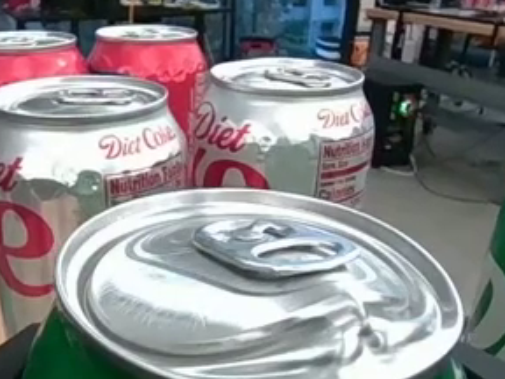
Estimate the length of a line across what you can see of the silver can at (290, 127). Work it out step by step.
True size ≈ 6.2 cm
Edges: (195, 115), (373, 138)
Size in pixels = sqrt((373 - 195)^2 + (138 - 115)^2) = 179 px
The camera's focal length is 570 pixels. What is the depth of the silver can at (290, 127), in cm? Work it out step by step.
Distance = focal length * true size / size in pixels = 570 * 6.2 / 179 = 19.7 cm
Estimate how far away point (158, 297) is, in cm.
7.2
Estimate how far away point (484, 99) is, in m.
2.890
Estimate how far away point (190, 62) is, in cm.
29.3
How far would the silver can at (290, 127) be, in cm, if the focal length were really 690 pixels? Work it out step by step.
Distance = focal length * true size / size in pixels = 690 * 6.2 / 179 = 23.9 cm
